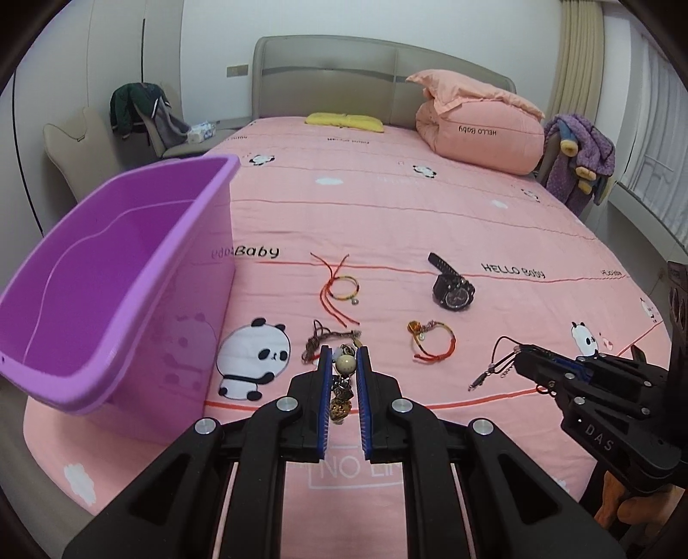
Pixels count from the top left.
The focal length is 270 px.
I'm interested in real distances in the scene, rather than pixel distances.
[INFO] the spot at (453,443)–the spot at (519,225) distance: 82.1 centimeters
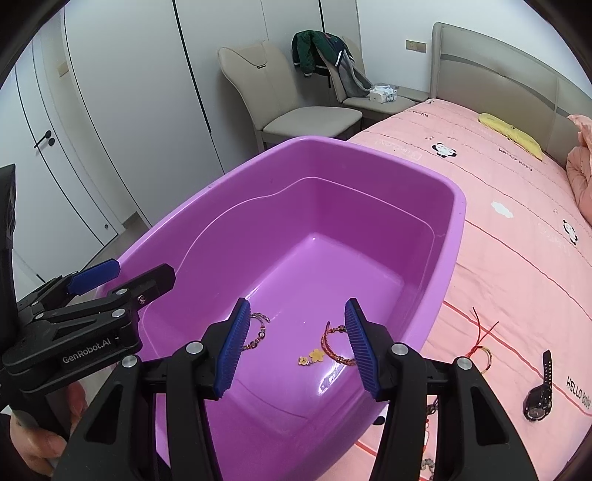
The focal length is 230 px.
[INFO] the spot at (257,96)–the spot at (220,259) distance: 93.8 centimeters
